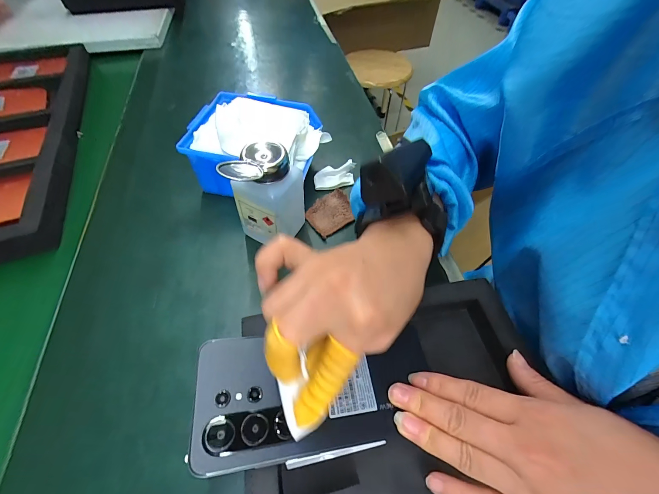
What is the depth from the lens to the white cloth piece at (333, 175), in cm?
36.9
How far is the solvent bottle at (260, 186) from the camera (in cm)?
27.8
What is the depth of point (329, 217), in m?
0.33
